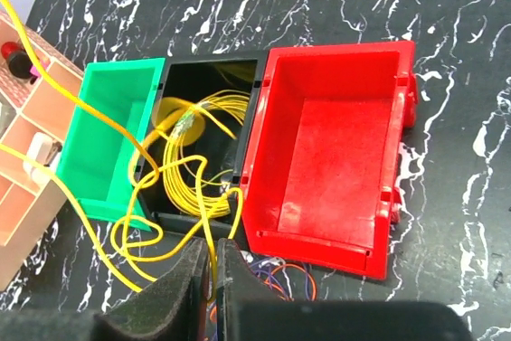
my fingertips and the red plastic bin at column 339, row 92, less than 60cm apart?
Yes.
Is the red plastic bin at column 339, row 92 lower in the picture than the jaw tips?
No.
